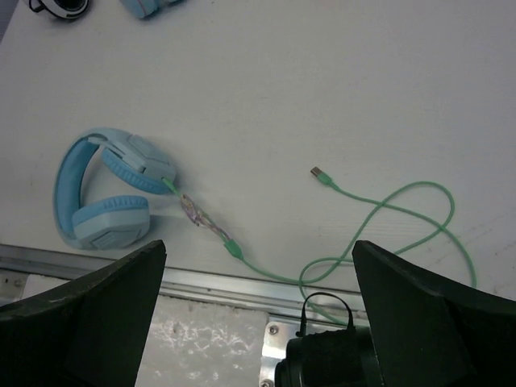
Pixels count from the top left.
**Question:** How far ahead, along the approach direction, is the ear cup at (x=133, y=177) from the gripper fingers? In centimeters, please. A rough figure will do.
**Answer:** approx. 22 cm

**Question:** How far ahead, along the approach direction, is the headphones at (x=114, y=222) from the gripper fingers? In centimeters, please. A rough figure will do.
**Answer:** approx. 15 cm

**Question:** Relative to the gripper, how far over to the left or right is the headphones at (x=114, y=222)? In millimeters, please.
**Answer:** left 179 mm

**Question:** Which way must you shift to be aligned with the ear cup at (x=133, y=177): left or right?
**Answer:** left

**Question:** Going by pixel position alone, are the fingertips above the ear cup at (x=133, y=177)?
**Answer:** no

